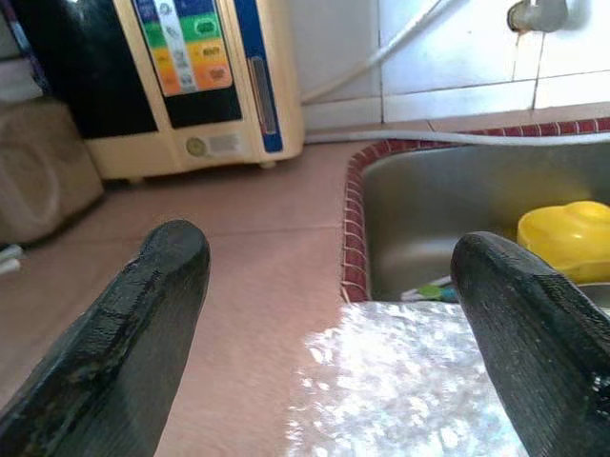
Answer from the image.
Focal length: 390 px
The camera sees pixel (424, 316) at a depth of 15 centimeters.
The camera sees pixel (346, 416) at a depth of 13 centimeters.
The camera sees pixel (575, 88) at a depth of 48 centimeters.
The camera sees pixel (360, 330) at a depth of 15 centimeters.
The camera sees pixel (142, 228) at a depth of 35 centimeters.
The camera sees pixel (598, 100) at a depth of 48 centimeters.
